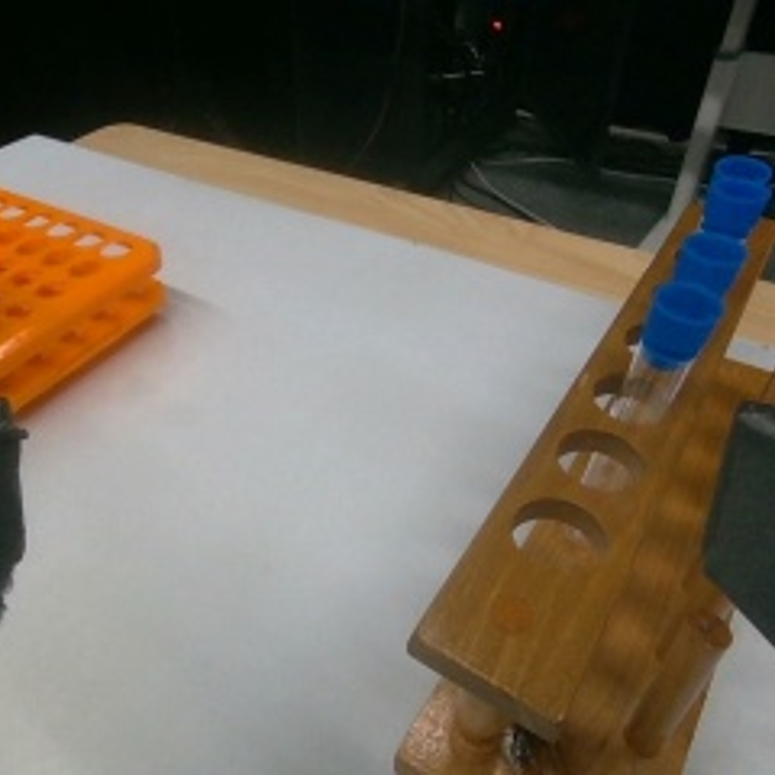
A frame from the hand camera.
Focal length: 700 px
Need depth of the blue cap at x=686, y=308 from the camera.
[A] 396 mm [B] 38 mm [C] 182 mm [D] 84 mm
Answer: C
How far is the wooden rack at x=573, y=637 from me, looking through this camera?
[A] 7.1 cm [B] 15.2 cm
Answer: B
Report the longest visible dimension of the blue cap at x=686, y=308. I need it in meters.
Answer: 0.022 m
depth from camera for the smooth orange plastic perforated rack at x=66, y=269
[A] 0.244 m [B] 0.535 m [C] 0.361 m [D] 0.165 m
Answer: C
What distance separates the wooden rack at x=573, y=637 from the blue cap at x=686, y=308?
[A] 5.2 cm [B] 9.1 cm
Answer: B
